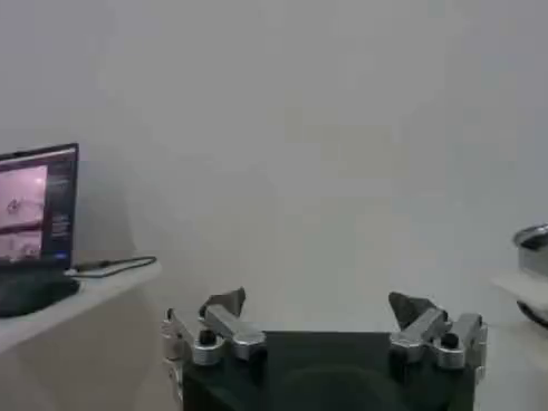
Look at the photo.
Q: I want to know how far the laptop at (7, 206) is from the camera. In cm, please.
A: Around 78.2 cm
Q: What's the camera's distance to the spot at pixel (266, 70), in cm?
A: Around 73.7 cm
Q: The spot at pixel (532, 286) — depth, in cm?
A: Around 32.0 cm
Q: Taking depth into account, what's the distance between the laptop at (7, 206) and the spot at pixel (44, 365), in cm?
A: Around 41.3 cm
Q: Find the difference in distance from the camera, the spot at pixel (207, 60) versus the spot at pixel (399, 26). In cm, please.
A: Around 10.6 cm
Q: Check: the spot at pixel (44, 365) nearer than 200 cm to camera?
A: Yep
